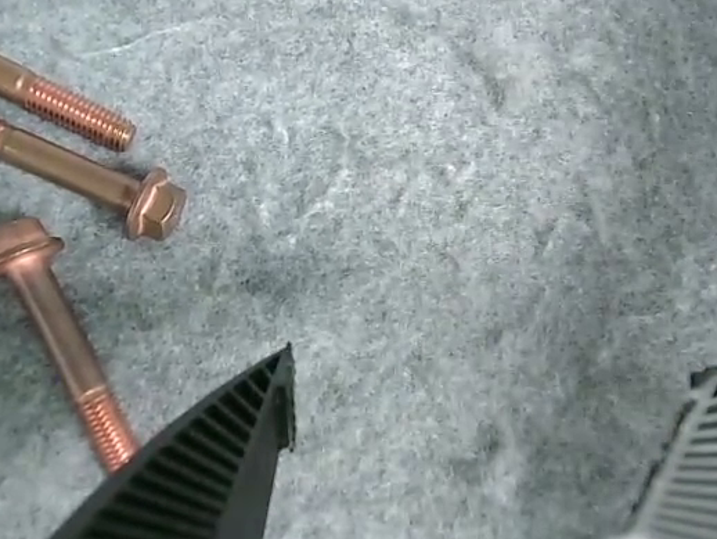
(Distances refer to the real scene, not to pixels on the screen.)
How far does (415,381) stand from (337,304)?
0.032 m

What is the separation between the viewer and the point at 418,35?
20.8cm

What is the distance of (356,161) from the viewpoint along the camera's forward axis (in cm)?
19.3

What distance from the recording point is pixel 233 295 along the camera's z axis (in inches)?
6.81

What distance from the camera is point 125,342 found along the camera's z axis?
0.533 ft

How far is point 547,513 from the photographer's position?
0.187 m

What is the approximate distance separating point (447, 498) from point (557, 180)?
4.25 inches

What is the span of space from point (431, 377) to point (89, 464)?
0.096 metres

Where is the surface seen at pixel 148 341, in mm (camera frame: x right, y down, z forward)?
(-56, 19, 164)

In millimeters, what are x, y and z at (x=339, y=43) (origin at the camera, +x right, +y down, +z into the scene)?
(-6, -72, 199)

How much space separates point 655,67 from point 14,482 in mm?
244

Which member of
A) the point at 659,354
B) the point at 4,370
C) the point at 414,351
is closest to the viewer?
the point at 4,370

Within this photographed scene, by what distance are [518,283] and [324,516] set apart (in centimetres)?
9.2

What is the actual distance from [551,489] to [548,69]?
138 mm

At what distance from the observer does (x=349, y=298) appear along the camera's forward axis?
0.600 ft

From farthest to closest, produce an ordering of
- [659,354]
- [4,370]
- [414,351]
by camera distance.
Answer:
1. [659,354]
2. [414,351]
3. [4,370]

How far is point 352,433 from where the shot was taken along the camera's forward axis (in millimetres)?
175

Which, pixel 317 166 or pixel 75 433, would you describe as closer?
pixel 75 433

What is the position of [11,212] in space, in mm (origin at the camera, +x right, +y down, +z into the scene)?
(-91, -15, 161)

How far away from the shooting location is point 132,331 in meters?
0.164

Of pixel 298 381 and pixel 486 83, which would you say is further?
pixel 486 83

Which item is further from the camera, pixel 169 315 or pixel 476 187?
pixel 476 187

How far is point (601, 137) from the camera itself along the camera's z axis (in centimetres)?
22.0
